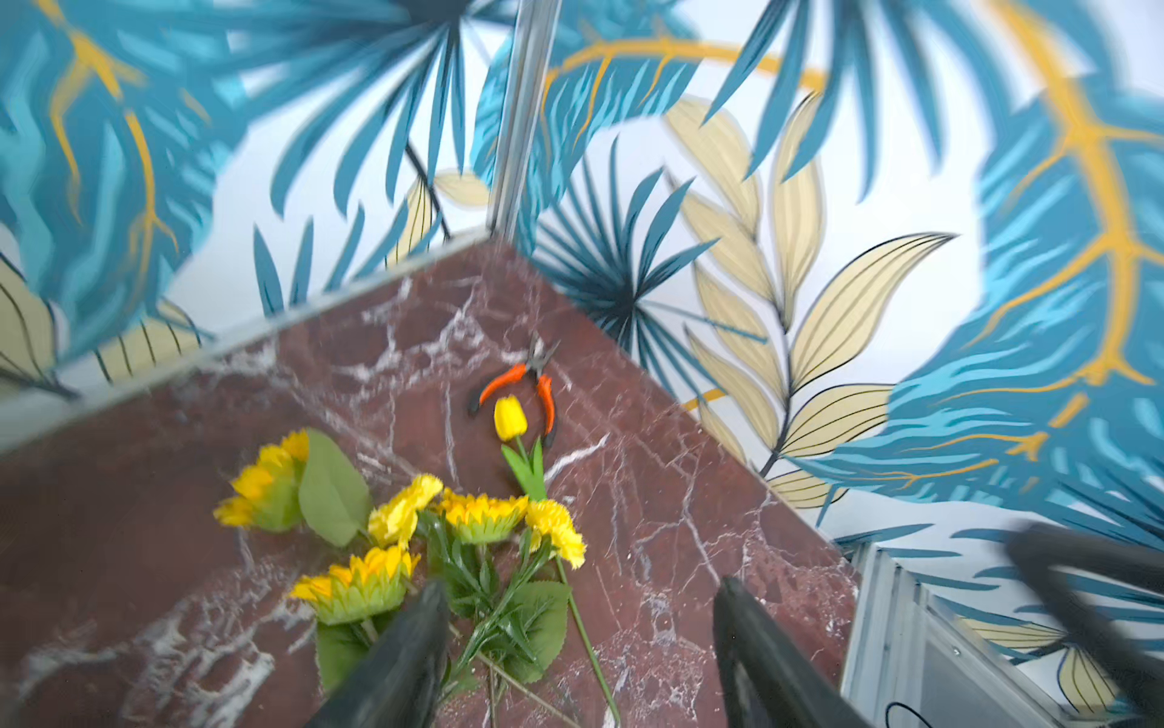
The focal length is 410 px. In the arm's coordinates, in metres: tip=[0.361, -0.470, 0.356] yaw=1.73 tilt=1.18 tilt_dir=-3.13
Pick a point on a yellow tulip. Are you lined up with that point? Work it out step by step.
Yellow tulip: at (508, 418)
Spot straight below the gripper: (443, 683)
Gap right in the picture ≈ 0.022 m
Gap up in the picture ≈ 0.227 m
Picture right, in the arm's axes = (cos(yaw), sin(yaw)) = (cos(1.73), sin(1.73)) = (-0.159, 0.987)
Picture up, in the arm's axes = (-sin(yaw), cos(yaw)) = (-0.987, -0.159)
Move = gap right × picture right + gap up × picture up = 0.022 × (-0.159, 0.987) + 0.227 × (-0.987, -0.159) = (-0.228, -0.014) m
Target = tip + move = (0.361, -0.470) + (-0.228, -0.014) = (0.133, -0.484) m
Distance to move = √((-0.228)² + (-0.014)²) = 0.228 m
Lined up (within 0.02 m)? 0.228 ≥ 0.02, so no
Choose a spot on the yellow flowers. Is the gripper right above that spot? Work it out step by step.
Yellow flowers: at (485, 514)
Spot straight below the gripper: (443, 683)
Gap right in the picture ≈ 0.008 m
Gap up in the picture ≈ 0.113 m
Picture right, in the arm's axes = (cos(yaw), sin(yaw)) = (cos(1.73), sin(1.73)) = (-0.159, 0.987)
Picture up, in the arm's axes = (-sin(yaw), cos(yaw)) = (-0.987, -0.159)
Move = gap right × picture right + gap up × picture up = 0.008 × (-0.159, 0.987) + 0.113 × (-0.987, -0.159) = (-0.113, -0.010) m
Target = tip + move = (0.361, -0.470) + (-0.113, -0.010) = (0.248, -0.480) m
Distance to move = √((-0.113)² + (-0.010)²) = 0.113 m
Lined up (within 0.02 m)? 0.113 ≥ 0.02, so no
